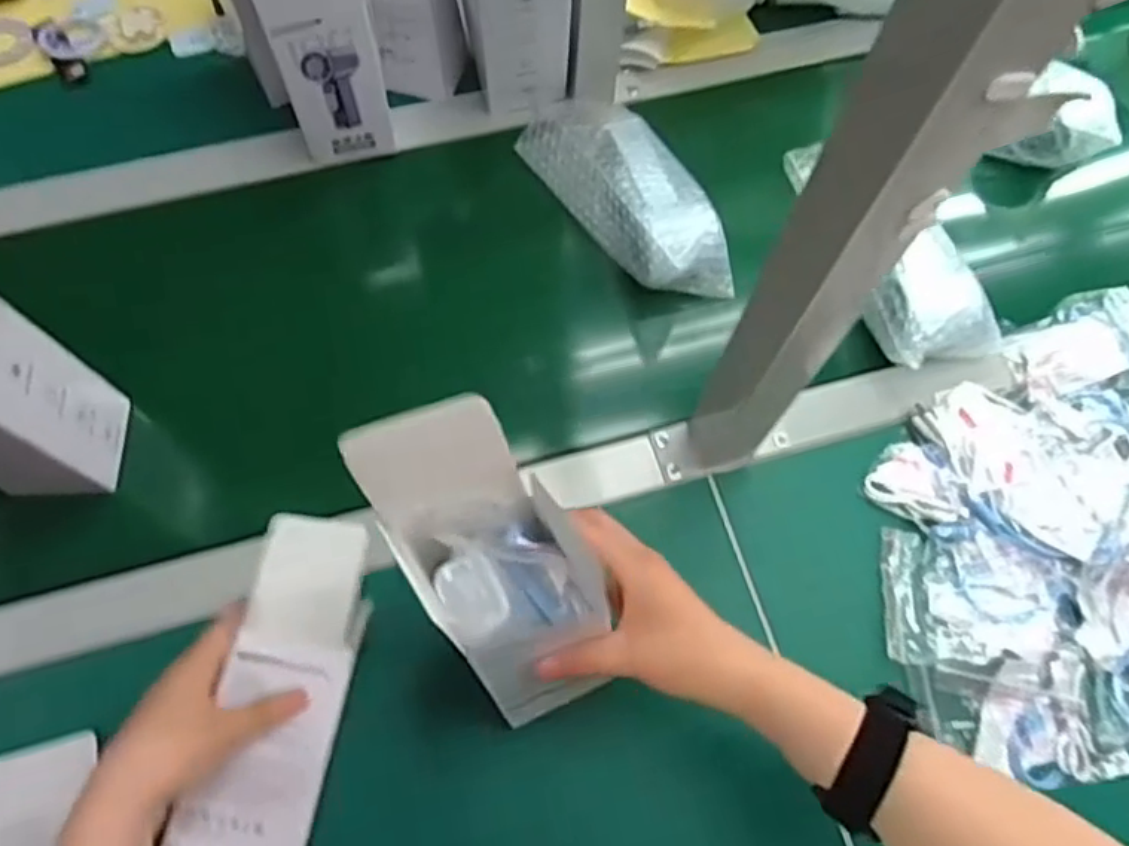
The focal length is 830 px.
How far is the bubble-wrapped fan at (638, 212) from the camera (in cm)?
66.9
